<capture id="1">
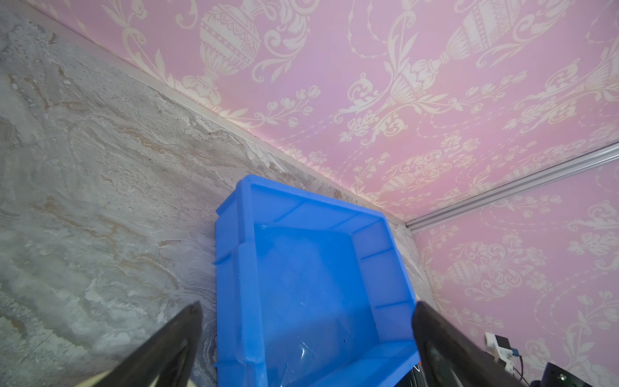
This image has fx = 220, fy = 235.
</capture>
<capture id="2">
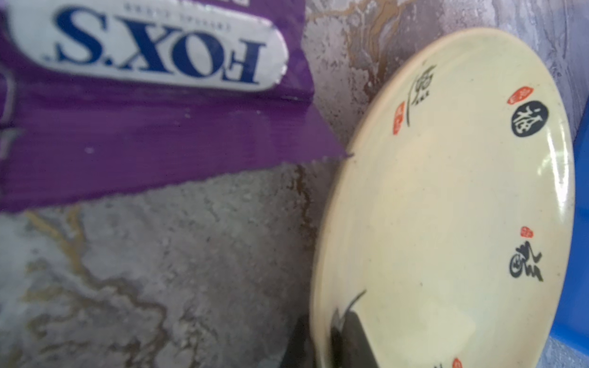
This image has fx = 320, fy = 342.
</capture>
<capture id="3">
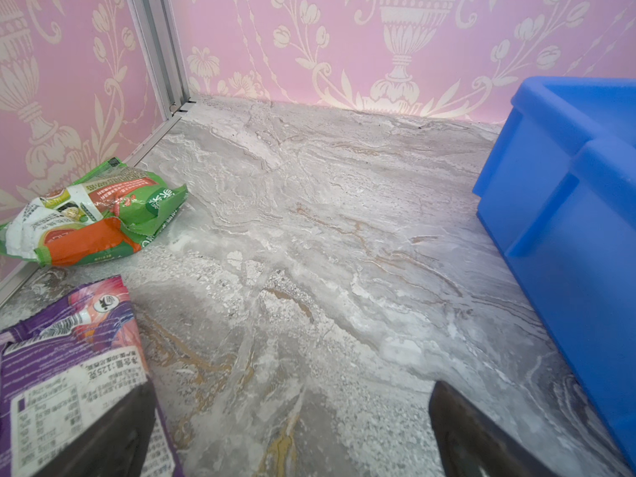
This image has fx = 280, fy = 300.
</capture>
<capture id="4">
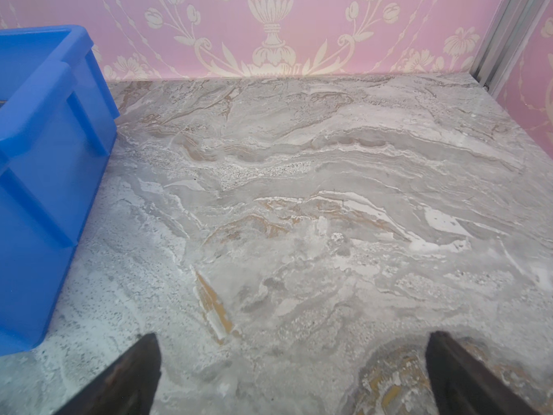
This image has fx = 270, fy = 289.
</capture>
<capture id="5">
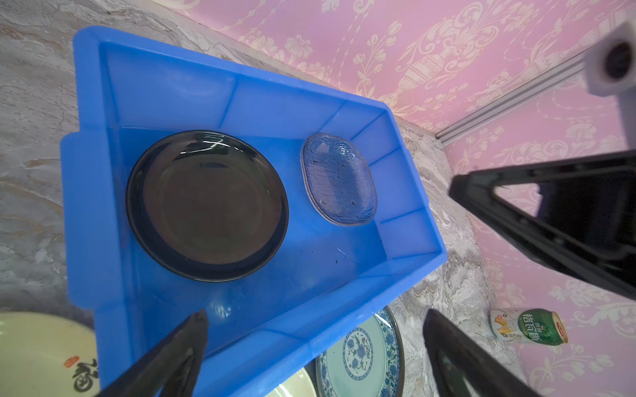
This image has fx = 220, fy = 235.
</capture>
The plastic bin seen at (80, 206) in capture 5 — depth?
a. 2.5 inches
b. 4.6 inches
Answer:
b.
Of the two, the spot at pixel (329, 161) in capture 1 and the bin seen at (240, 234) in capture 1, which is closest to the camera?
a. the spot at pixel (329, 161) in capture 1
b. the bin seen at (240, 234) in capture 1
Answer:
b.
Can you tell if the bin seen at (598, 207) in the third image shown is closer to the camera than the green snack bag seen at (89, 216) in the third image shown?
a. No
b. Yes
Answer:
b.
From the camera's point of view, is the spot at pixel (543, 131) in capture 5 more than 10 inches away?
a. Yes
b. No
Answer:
a.
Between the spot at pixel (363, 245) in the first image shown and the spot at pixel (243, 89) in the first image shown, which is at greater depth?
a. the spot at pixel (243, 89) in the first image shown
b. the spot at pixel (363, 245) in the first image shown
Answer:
b.
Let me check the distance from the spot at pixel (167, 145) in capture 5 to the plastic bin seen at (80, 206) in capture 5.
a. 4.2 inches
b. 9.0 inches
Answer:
a.
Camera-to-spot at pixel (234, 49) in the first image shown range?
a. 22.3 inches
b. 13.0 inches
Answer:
b.
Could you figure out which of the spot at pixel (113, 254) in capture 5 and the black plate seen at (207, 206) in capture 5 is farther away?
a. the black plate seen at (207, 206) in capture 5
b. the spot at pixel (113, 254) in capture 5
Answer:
a.
